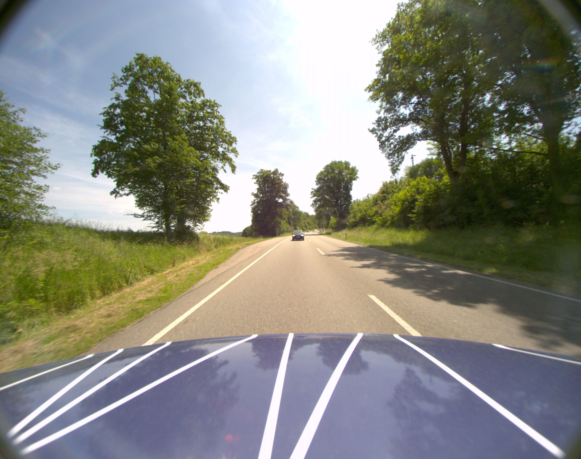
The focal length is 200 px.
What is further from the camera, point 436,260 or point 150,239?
point 150,239

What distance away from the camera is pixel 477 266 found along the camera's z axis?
781 centimetres

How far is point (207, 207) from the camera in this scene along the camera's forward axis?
20038 millimetres

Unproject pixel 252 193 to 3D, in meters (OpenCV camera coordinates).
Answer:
(-12.54, -12.48, 66.09)

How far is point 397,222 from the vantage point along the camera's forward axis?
26.2 m

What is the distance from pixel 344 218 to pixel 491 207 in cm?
4820

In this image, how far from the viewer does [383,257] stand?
37.1 ft

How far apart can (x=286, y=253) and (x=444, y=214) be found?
15.4 meters

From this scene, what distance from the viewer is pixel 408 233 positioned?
68.4ft

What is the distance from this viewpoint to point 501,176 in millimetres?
14864

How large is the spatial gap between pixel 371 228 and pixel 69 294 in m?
33.6

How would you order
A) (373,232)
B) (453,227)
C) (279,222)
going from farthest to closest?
(279,222), (373,232), (453,227)

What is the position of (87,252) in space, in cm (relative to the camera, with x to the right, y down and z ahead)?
(-755, 76, 753)

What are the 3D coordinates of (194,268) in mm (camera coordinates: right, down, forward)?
(-4459, 1673, 9385)

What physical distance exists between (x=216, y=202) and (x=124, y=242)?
33.5 ft

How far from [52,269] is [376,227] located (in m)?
32.4

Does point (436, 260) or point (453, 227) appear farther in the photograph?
point (453, 227)

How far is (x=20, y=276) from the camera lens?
5.39m

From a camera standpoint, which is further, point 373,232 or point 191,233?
point 373,232

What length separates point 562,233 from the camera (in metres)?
9.02

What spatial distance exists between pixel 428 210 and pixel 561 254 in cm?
1398

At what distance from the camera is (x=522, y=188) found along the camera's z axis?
41.8 feet

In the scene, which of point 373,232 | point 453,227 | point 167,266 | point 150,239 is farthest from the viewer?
point 373,232
